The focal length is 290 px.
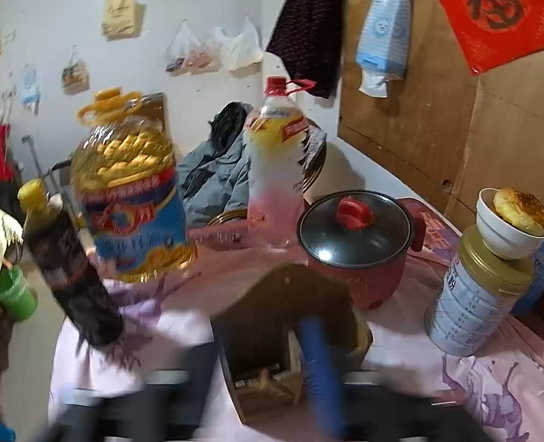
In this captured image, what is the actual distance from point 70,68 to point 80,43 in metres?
0.213

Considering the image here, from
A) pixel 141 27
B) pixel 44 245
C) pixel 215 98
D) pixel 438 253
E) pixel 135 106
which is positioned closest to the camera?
pixel 44 245

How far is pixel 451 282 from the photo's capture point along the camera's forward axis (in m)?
0.349

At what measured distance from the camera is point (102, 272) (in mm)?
432

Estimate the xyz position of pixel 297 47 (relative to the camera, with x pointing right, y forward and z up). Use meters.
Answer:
(0.100, 0.987, 0.686)

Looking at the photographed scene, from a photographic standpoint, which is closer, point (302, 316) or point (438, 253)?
point (302, 316)

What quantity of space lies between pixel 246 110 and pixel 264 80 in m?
1.305

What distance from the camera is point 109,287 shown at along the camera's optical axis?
1.403ft

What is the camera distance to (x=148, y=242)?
0.399 metres

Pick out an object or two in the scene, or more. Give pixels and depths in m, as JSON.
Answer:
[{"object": "dark bottle", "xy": [71, 265], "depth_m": 0.295}]

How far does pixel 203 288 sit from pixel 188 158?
809mm

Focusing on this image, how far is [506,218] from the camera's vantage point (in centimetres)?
26.6

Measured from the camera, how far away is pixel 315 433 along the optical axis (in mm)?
277

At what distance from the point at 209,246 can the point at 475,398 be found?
21.01 inches

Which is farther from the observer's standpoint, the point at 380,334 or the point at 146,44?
the point at 146,44

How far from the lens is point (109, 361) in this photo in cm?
34.6

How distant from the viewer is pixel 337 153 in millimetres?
1259

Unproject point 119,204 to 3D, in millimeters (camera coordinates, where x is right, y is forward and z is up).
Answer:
(-207, 353, 27)
